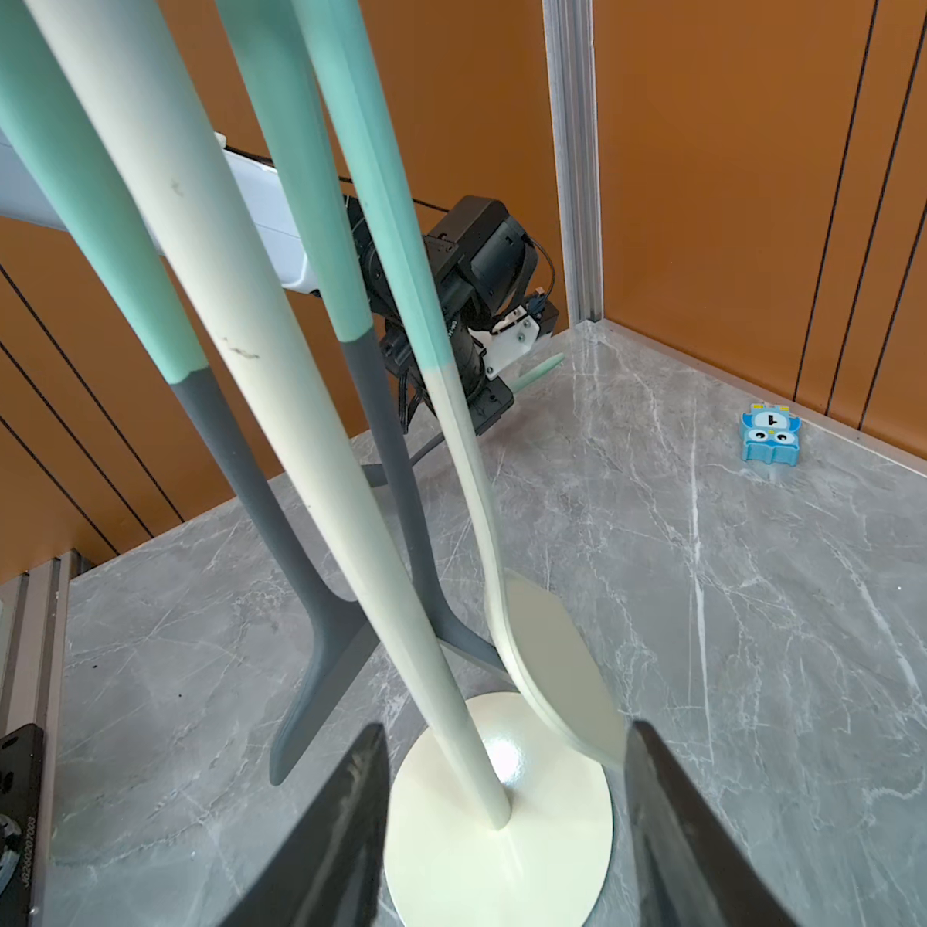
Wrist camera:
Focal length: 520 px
* **the blue owl block at <768, 426> measured width:** 5 centimeters.
* **depth of the blue owl block at <768, 426>:** 52 centimeters.
